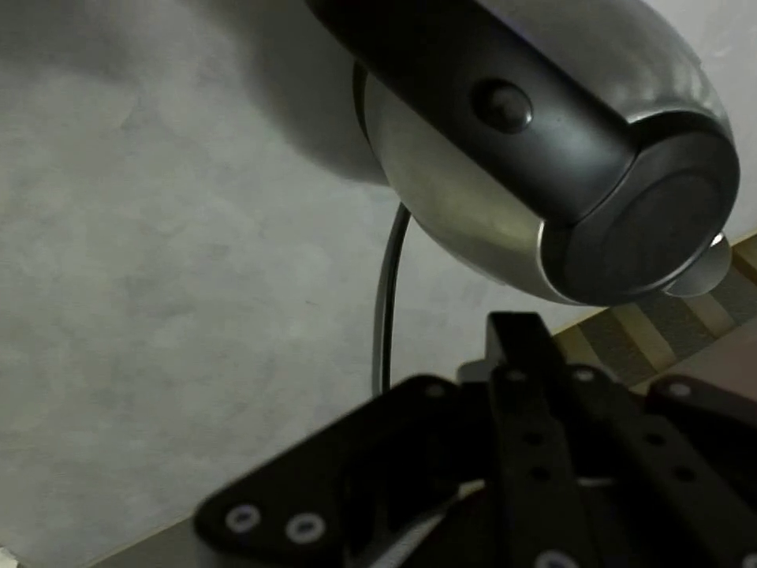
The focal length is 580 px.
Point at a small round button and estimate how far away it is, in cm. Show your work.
Pixel: (503, 107)
Endpoints: (475, 94), (531, 118)
Apparent size = √((531 - 475)² + (118 - 94)²) = 61 px
Real size ≈ 1.9 cm
Distance from the camera = focal length · real size / apparent size = 580 · 1.9 / 61 = 18.1 cm
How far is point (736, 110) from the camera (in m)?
0.46
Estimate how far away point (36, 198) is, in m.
0.38
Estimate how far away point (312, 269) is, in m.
0.46
